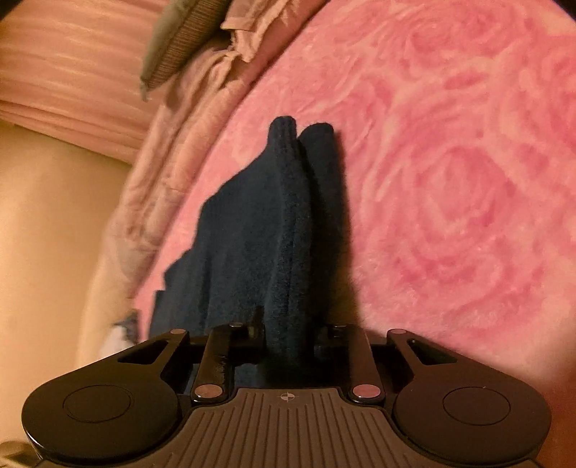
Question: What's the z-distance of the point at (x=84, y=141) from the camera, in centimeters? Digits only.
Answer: 152.2

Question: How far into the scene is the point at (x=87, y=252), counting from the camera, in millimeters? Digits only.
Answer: 1337

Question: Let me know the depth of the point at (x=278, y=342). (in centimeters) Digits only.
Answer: 10.9

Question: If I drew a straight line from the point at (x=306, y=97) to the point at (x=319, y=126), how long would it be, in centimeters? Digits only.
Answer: 12.4

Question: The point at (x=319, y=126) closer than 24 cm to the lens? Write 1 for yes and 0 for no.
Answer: 1

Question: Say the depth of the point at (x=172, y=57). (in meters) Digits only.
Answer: 0.445

